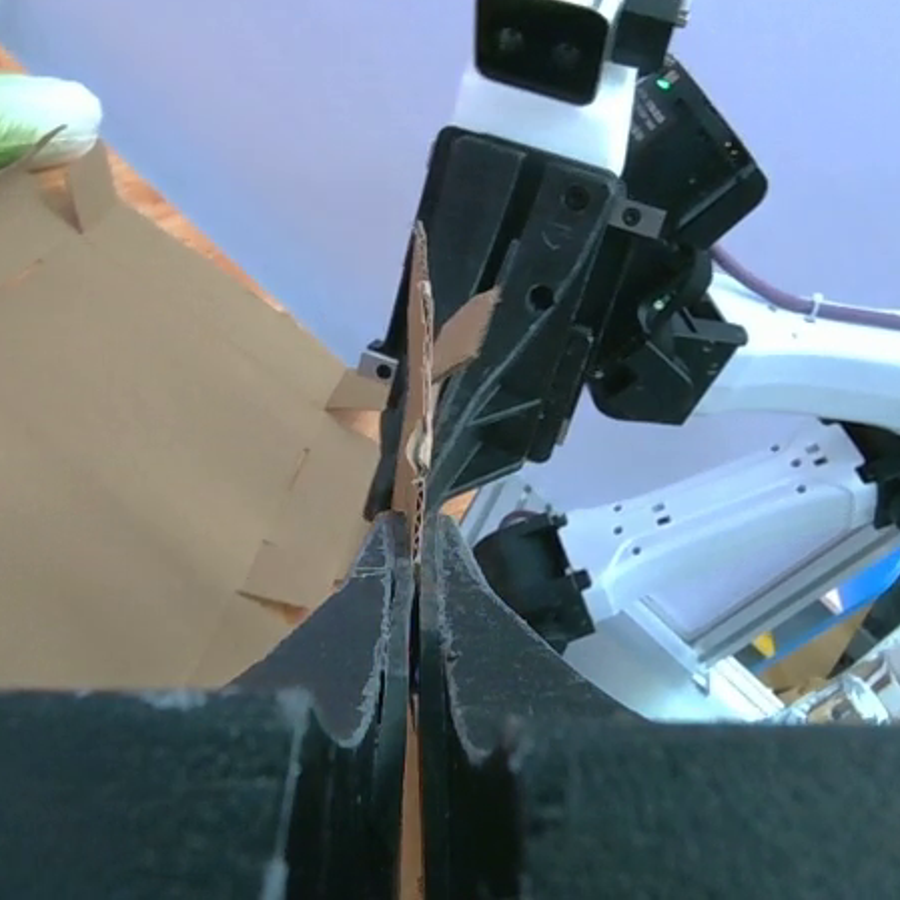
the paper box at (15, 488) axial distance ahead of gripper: 220mm
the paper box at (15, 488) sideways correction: 247mm to the left
